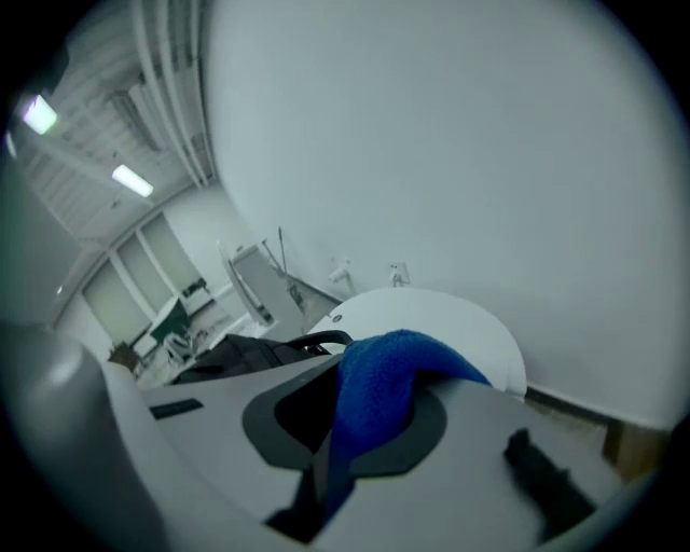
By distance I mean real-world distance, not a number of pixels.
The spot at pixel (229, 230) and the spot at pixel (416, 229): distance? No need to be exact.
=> It's about 4.25 m.
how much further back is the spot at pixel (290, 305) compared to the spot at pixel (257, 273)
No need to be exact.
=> Just about 0.11 m.
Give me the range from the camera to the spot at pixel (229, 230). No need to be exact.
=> About 3.24 m from the camera.
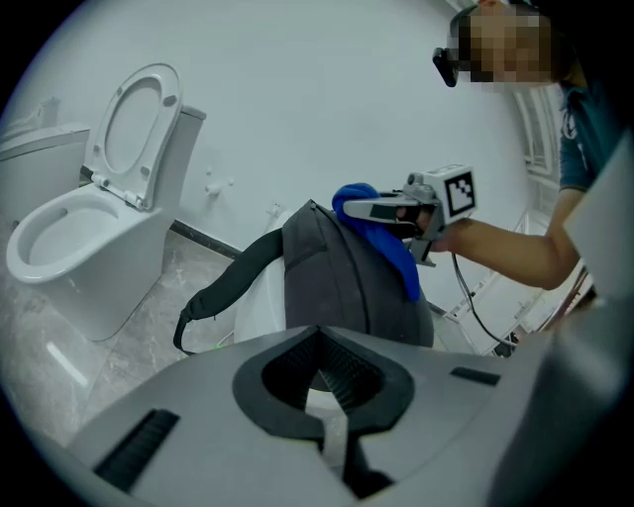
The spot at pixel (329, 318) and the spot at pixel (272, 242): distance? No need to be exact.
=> It's about 0.24 m.
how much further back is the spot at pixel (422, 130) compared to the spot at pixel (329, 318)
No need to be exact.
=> Just about 0.43 m.
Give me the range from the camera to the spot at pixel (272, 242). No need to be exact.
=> About 0.35 m from the camera.
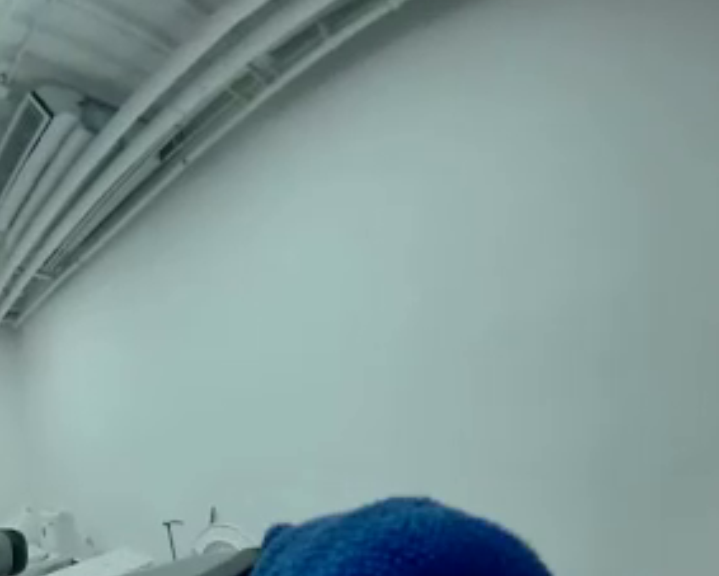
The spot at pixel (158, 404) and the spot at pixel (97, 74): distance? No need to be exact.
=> It's about 1.79 m.
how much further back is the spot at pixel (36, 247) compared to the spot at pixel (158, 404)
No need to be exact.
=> Just about 0.34 m.
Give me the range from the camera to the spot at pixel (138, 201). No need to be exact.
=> About 2.05 m from the camera.
